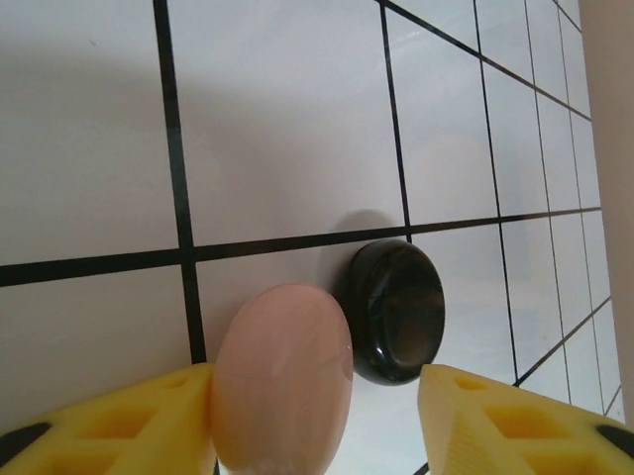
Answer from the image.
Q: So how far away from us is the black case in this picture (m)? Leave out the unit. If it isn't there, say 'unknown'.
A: 0.125
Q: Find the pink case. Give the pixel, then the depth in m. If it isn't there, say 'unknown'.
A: 282,391, 0.079 metres
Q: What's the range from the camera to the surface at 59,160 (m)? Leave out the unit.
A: 0.081
